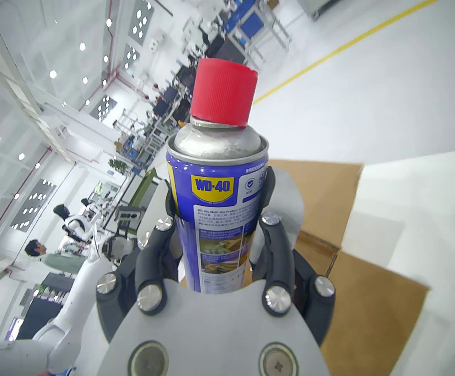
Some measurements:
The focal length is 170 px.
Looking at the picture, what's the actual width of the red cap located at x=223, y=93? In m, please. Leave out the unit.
0.030
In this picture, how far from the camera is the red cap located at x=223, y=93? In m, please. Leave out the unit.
0.078
